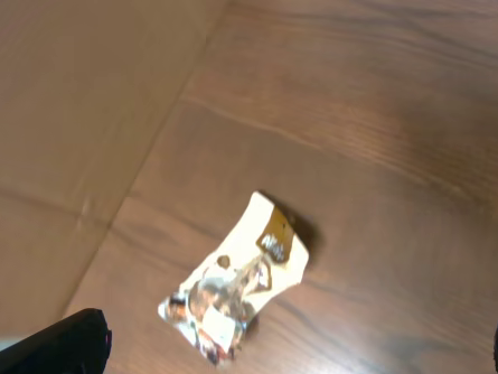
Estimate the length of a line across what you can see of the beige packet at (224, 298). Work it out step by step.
Actual span ≈ 21.2 cm
Edges: (189, 341), (288, 223)
Apparent span = sqrt((288 - 189)^2 + (341 - 223)^2) = 154 px
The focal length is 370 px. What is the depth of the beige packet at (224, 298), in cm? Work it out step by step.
Distance = focal length * actual span / apparent span = 370 * 21.2 / 154 = 50.9 cm
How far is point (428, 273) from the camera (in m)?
0.47
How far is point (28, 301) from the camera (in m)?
0.54
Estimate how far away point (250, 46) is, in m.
0.65
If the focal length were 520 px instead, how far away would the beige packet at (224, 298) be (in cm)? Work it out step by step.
Distance = focal length * actual span / apparent span = 520 * 21.2 / 154 = 71.6 cm
